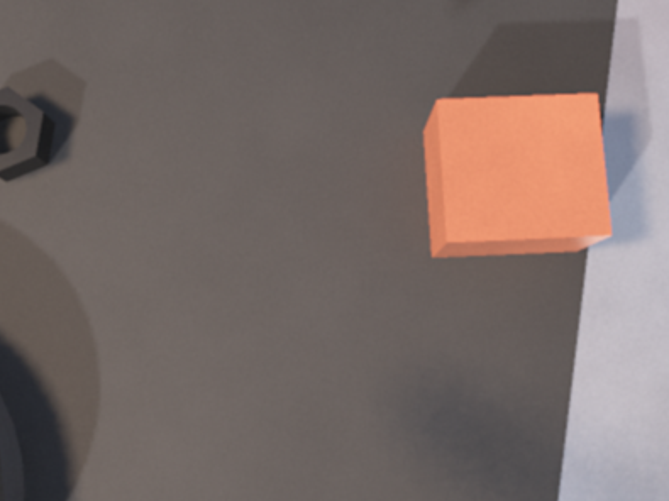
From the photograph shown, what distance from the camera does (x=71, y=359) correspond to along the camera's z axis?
0.691 feet

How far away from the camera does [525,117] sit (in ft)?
0.630

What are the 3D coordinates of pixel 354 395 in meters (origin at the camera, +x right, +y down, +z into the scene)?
(0.005, 0.035, 0.210)

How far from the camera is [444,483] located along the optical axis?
20.8cm

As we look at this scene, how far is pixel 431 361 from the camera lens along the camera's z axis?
0.211m

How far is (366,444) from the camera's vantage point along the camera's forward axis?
0.209 m

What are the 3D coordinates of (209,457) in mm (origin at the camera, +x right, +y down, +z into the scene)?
(-30, 50, 208)

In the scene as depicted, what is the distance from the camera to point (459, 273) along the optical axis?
214 mm

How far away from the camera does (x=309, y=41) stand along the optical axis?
0.728 ft

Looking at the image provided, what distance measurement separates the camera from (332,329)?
0.696 ft
